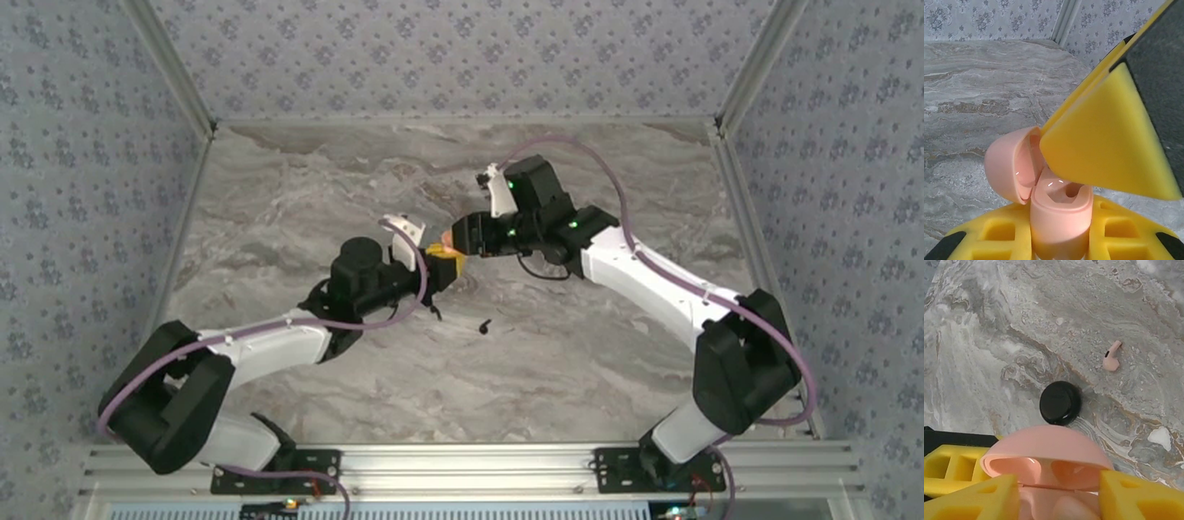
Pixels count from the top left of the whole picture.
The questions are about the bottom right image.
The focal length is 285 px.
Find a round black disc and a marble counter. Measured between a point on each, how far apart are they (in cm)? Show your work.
Round black disc: pixel (1060, 401), depth ≈ 29.8 cm
Marble counter: pixel (1171, 290), depth ≈ 27.4 cm
Offset across the image ≈ 15.3 cm
Depth offset = 29.8 - 27.4 = 2.4 cm
Total distance = √(offset across the image² + depth offset²) = √(15.3² + 2.4²) = 15.5 cm
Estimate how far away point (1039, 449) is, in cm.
9.1
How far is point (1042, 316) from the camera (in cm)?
36.8
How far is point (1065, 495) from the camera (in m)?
0.096
